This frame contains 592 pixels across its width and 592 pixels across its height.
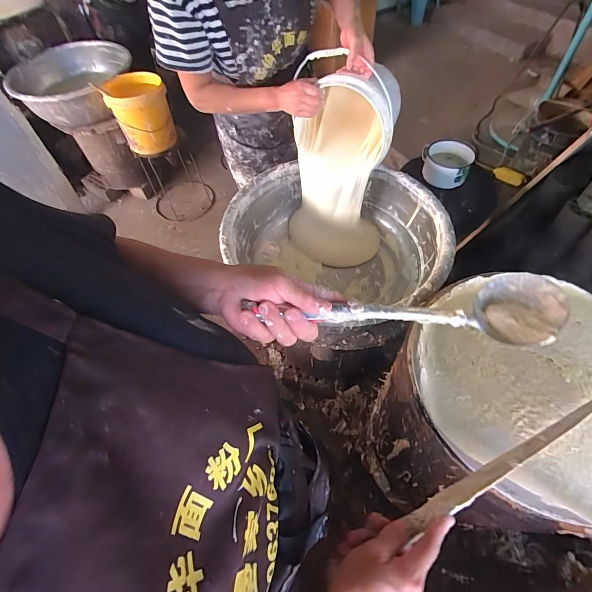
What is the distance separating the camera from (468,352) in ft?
1.73

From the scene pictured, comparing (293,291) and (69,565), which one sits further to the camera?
(293,291)

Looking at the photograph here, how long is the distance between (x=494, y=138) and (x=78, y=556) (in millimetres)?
2532

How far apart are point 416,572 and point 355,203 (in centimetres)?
85.5

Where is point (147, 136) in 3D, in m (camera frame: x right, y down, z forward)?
(-0.671, -0.724, 1.531)

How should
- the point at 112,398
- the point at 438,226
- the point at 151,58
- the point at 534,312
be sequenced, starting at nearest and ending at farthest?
the point at 112,398 → the point at 534,312 → the point at 438,226 → the point at 151,58

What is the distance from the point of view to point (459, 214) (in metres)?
1.16

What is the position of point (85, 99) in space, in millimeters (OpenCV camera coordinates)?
(-922, -861, 1481)

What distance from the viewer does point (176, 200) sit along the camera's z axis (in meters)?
2.01

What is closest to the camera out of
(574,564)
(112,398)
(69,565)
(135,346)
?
(69,565)

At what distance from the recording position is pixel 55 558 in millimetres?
166

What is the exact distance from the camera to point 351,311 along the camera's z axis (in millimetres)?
348

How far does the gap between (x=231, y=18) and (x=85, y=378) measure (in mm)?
848

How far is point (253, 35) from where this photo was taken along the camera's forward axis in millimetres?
774

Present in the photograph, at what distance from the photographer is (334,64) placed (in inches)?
31.81

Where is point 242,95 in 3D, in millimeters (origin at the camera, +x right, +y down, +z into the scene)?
(-134, -504, 849)

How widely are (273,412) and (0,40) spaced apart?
2.37 meters

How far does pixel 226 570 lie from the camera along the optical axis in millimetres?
255

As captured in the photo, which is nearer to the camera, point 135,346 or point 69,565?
point 69,565

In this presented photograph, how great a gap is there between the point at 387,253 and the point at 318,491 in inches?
30.88

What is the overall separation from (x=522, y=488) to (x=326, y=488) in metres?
0.24

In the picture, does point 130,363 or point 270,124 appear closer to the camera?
point 130,363

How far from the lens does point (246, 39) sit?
2.554ft
